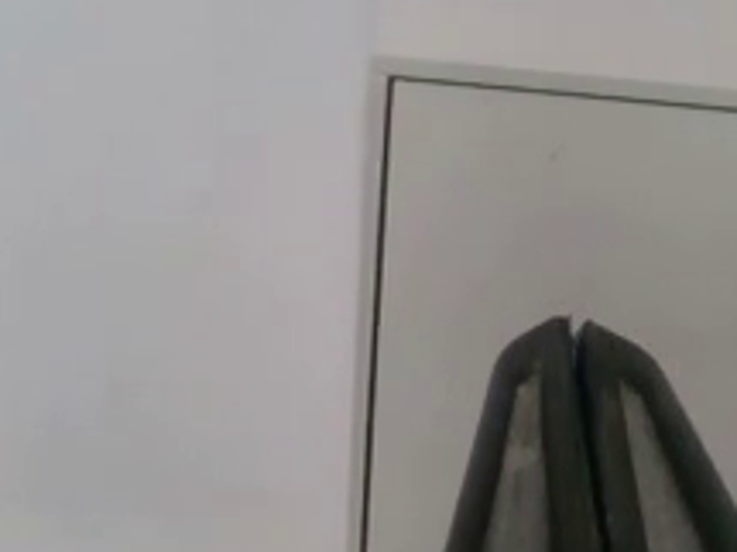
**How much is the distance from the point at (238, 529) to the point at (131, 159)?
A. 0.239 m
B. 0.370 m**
B.

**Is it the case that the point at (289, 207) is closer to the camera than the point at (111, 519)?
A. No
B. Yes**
B.

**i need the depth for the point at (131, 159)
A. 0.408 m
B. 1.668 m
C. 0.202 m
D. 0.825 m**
D.

